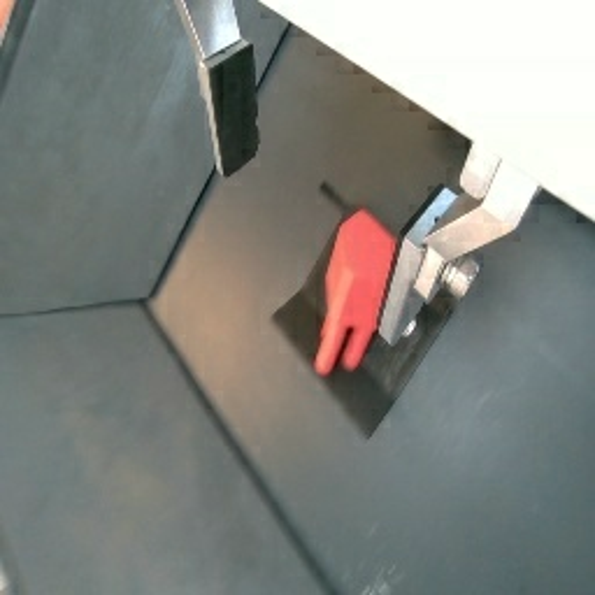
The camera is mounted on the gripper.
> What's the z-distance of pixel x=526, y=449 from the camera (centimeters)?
28.5 cm
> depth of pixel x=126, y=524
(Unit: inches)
13.5 in
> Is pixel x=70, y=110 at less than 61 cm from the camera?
yes
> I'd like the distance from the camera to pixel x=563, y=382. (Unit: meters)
0.277 m
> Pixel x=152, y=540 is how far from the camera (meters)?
0.340 m
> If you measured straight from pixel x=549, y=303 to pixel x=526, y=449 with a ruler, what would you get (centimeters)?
8.9 cm
